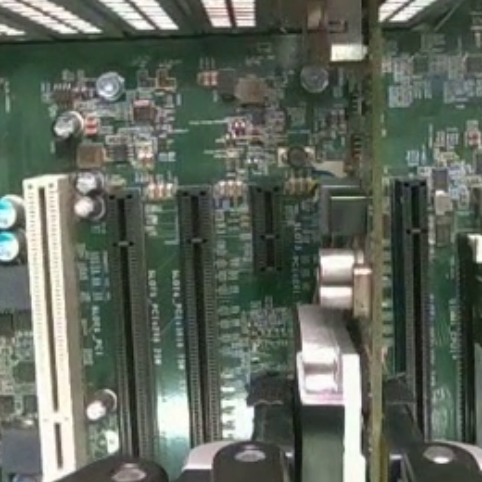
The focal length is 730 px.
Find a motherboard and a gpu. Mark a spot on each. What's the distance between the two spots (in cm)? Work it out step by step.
Motherboard: at (214, 123), depth ≈ 21.0 cm
Gpu: at (329, 418), depth ≈ 12.7 cm
Offset across the image ≈ 6.4 cm
Depth offset = 21.0 - 12.7 = 8.3 cm
Straight-line distance = sqrt(offset across the image^2 + depth offset^2) = sqrt(6.4^2 + 8.3^2) = 10.5 cm
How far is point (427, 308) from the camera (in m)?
0.213
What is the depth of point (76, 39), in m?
0.207
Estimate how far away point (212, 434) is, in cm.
21.5
